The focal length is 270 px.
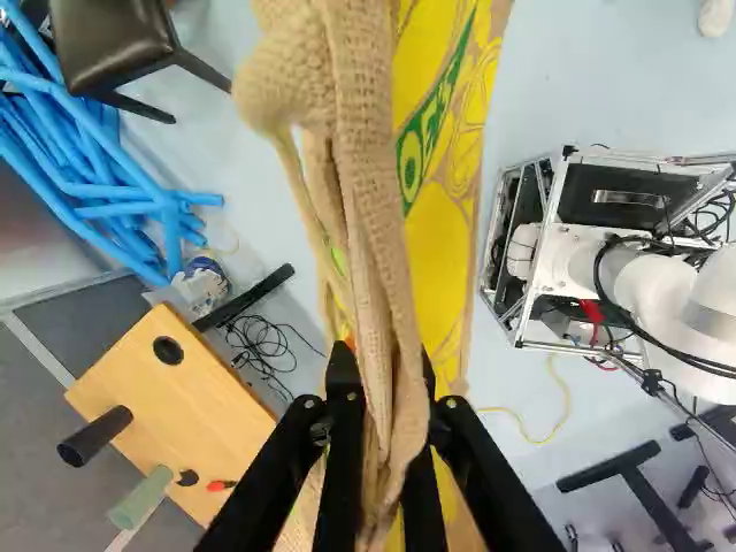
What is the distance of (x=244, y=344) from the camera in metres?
1.60

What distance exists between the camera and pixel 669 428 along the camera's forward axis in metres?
1.44

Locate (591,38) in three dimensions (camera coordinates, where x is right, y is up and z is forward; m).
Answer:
(0.801, 0.939, 1.017)

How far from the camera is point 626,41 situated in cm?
100.6

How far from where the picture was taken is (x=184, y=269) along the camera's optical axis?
1365mm

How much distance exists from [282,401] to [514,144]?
5.963 ft

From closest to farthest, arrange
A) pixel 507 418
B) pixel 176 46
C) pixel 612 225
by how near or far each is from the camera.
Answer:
pixel 612 225 < pixel 176 46 < pixel 507 418

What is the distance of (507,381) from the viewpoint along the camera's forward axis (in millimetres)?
1471

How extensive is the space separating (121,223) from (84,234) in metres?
0.14

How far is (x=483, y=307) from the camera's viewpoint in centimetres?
134.2

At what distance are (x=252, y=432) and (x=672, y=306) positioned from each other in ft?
3.48

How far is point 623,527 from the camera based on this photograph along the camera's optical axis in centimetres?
167.0

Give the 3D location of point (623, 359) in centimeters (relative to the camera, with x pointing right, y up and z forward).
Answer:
(67.2, -20.4, 75.4)

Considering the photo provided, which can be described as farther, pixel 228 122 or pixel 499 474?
pixel 228 122

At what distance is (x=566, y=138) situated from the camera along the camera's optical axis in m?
1.11

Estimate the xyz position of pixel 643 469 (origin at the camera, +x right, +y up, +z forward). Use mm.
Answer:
(1507, -1058, 1534)

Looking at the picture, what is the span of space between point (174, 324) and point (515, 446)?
1796 mm

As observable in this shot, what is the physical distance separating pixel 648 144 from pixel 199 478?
83.41 inches

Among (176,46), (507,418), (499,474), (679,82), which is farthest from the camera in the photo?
(507,418)

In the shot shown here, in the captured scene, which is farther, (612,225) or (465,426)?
(612,225)

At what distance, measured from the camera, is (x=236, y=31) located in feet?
3.62

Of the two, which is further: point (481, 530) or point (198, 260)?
point (198, 260)

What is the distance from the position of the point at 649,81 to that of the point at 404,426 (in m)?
1.63
